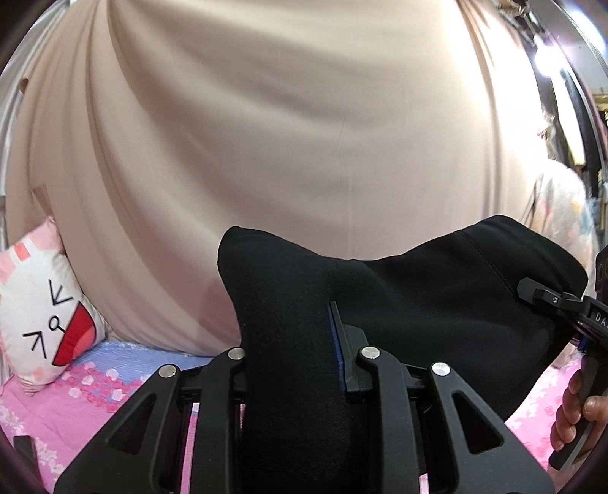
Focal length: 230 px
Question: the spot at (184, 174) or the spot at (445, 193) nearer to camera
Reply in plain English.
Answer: The spot at (184, 174) is closer to the camera.

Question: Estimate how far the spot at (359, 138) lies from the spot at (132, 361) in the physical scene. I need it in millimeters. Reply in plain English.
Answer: approx 662 mm

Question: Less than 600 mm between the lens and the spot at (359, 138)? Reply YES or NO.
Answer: YES

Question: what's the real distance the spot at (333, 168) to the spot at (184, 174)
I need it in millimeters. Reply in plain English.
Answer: About 217 mm apart.

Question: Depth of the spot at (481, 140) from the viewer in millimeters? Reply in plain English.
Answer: It's roughly 383 mm from the lens.

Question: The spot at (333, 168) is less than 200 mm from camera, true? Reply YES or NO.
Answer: NO

